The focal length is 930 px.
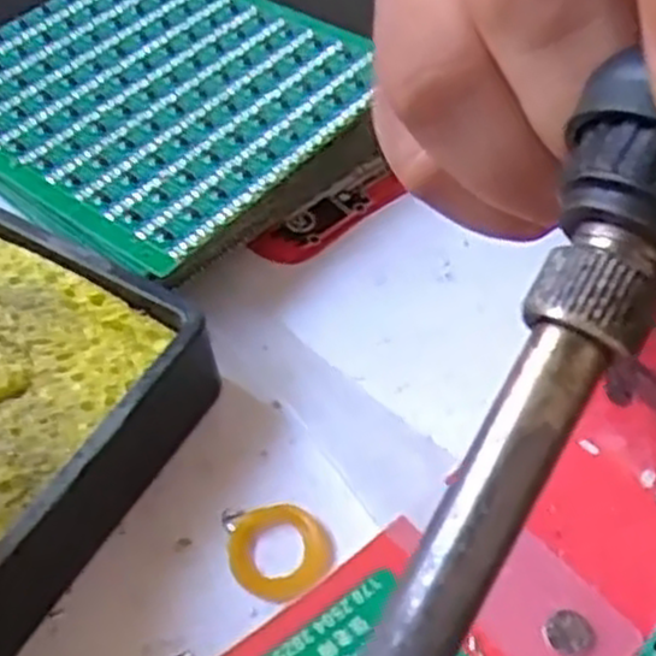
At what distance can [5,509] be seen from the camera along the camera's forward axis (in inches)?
6.52

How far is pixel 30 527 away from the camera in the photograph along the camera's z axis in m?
0.154

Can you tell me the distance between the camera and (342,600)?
0.552 ft

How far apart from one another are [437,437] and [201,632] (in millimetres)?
60

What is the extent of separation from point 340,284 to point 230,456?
0.052 meters

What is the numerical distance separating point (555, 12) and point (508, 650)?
0.108 m

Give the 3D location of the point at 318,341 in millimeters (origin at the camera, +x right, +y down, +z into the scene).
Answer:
(-2, 3, 208)

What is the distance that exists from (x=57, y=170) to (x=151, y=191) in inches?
0.97

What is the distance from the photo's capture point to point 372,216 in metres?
0.234

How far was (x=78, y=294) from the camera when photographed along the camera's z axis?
189 millimetres

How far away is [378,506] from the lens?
0.182 meters

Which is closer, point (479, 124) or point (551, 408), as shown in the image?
point (551, 408)

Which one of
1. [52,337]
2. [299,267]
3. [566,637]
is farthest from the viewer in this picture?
[299,267]

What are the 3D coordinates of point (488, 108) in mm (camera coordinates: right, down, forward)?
(21, -29, 124)

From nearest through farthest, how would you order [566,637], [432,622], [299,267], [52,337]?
[432,622] → [566,637] → [52,337] → [299,267]

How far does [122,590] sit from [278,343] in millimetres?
63

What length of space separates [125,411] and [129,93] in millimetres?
99

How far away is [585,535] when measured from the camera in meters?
0.178

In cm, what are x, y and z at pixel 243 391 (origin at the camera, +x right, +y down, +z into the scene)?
(-1.8, 1.4, 20.0)

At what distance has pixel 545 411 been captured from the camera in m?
0.097

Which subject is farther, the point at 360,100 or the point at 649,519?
the point at 360,100

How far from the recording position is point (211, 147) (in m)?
0.218

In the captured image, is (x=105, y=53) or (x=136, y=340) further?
(x=105, y=53)
